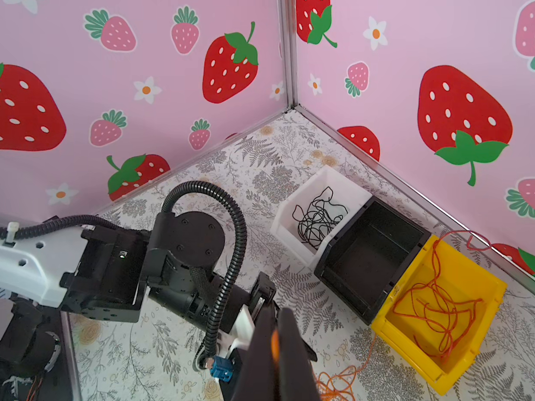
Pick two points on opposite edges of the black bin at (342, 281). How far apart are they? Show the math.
Actual span ≈ 18.3 cm
Edges: (339, 297), (397, 212)
Apparent span = √((397 - 339)² + (297 - 212)²) = 103 px
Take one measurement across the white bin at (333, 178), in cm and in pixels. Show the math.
Actual span ≈ 18.8 cm
Edges: (287, 248), (345, 176)
Apparent span = √((345 - 287)² + (248 - 176)²) = 92 px
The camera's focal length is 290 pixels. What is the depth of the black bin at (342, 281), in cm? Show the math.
Depth = focal length · actual span / apparent span = 290 · 18.3 / 103 = 51.5 cm
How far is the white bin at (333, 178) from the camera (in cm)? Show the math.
Depth = focal length · actual span / apparent span = 290 · 18.8 / 92 = 59.3 cm
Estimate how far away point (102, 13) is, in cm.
56.3
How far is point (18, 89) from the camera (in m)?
0.547
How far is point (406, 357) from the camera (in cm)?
43.7
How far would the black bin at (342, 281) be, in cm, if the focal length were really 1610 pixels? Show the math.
Depth = focal length · actual span / apparent span = 1610 · 18.3 / 103 = 286.0 cm
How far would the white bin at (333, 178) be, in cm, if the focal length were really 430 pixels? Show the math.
Depth = focal length · actual span / apparent span = 430 · 18.8 / 92 = 87.9 cm
